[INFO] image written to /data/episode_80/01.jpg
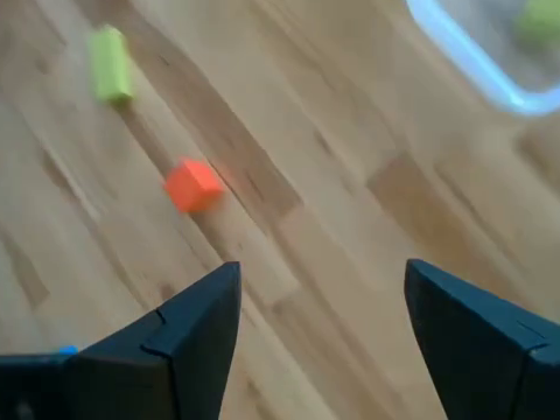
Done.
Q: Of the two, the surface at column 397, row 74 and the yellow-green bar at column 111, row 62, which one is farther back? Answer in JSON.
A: {"answer": "yellow-green bar at column 111, row 62"}
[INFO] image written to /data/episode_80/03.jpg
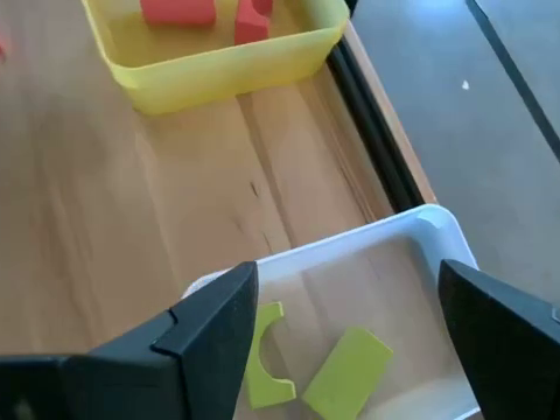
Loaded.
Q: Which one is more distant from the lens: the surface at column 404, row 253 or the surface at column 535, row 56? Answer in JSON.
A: {"answer": "surface at column 535, row 56"}
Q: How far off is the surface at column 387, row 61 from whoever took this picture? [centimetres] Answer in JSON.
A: {"answer_cm": 146.9}
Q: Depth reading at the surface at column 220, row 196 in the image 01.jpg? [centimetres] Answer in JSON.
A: {"answer_cm": 32.4}
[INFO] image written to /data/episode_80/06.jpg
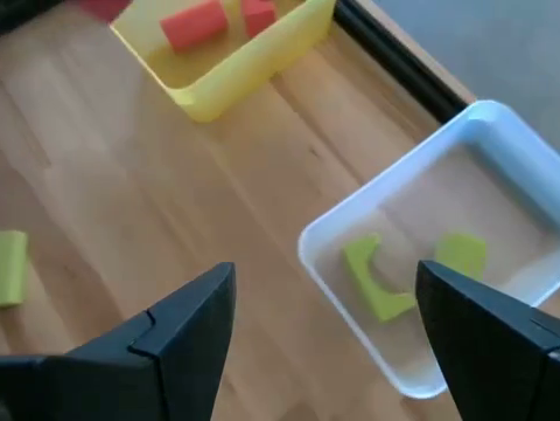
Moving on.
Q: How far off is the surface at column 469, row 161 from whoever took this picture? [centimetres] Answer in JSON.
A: {"answer_cm": 32.8}
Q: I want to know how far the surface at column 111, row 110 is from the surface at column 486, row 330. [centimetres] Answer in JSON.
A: {"answer_cm": 38.6}
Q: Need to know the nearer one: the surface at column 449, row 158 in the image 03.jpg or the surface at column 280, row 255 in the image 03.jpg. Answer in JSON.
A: {"answer": "surface at column 280, row 255 in the image 03.jpg"}
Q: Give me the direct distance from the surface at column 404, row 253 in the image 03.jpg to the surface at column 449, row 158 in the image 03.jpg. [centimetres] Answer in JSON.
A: {"answer_cm": 119.5}
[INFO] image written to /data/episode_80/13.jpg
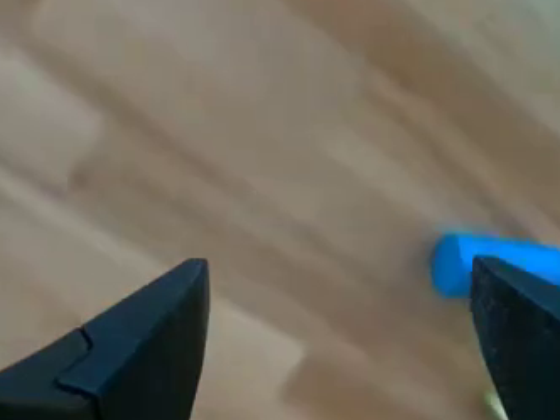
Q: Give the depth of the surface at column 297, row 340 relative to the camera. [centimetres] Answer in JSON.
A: {"answer_cm": 28.5}
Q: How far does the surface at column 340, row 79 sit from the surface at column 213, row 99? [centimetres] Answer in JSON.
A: {"answer_cm": 6.1}
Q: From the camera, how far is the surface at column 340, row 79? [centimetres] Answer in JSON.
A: {"answer_cm": 25.7}
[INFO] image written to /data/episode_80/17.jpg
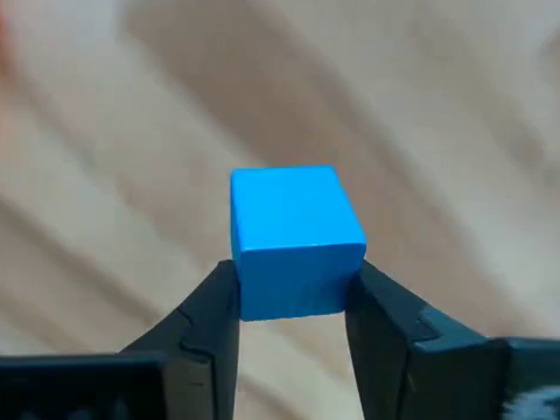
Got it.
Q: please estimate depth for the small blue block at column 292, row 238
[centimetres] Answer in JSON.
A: {"answer_cm": 8.4}
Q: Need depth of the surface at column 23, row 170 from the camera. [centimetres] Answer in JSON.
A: {"answer_cm": 14.7}
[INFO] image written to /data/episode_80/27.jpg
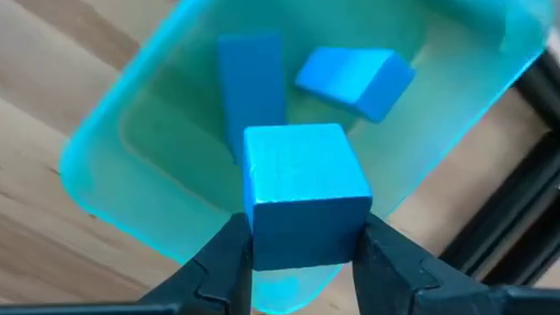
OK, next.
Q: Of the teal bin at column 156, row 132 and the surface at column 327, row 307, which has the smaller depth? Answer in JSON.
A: {"answer": "teal bin at column 156, row 132"}
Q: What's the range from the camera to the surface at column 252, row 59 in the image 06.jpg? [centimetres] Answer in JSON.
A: {"answer_cm": 33.2}
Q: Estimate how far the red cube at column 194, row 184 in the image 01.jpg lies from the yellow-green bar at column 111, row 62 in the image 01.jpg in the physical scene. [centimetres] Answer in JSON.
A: {"answer_cm": 14.6}
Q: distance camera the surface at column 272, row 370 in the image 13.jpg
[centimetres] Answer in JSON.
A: {"answer_cm": 28.6}
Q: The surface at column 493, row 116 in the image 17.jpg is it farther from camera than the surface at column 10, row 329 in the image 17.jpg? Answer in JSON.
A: {"answer": false}
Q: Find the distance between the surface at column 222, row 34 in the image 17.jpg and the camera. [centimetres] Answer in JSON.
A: {"answer_cm": 12.6}
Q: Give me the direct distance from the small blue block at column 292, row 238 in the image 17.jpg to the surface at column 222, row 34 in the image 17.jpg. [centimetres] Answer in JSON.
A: {"answer_cm": 8.1}
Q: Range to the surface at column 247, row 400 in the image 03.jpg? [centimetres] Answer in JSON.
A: {"answer_cm": 26.0}
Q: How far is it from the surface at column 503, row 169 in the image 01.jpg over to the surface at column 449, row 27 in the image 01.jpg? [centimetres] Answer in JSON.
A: {"answer_cm": 10.6}
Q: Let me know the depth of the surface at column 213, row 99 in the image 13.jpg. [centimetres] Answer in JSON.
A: {"answer_cm": 25.0}
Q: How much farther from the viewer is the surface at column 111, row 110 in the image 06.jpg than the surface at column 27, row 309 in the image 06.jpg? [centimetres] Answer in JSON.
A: {"answer_cm": 5.6}
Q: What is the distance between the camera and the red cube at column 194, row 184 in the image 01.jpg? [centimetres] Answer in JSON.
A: {"answer_cm": 29.7}
